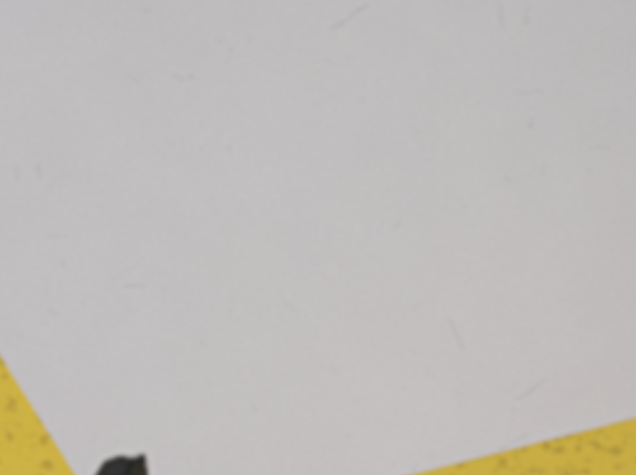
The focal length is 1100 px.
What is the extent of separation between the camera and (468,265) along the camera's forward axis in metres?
0.363

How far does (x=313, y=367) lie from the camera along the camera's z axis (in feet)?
1.282

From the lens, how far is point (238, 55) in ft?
1.127

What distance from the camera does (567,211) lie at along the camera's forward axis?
349 millimetres
